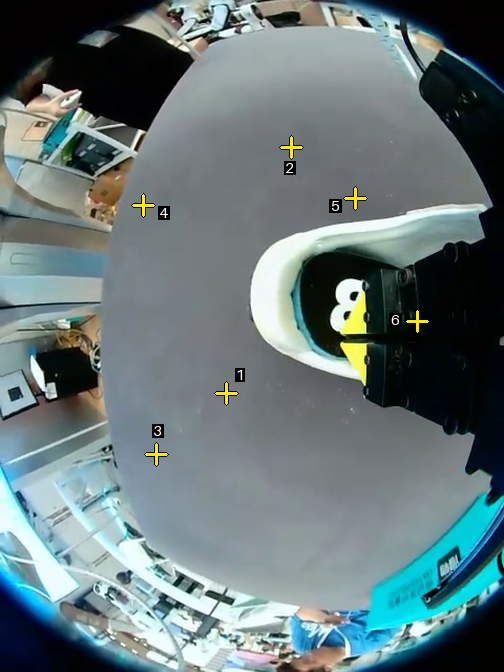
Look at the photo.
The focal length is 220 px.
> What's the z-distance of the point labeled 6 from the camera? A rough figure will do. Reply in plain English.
About 60mm.
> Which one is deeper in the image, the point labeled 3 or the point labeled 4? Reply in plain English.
The point labeled 3 is further.
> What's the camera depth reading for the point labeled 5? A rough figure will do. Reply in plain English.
164mm from the camera.
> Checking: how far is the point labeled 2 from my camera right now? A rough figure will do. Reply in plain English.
Its depth is about 175mm.
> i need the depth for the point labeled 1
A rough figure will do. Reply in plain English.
Close to 234mm.
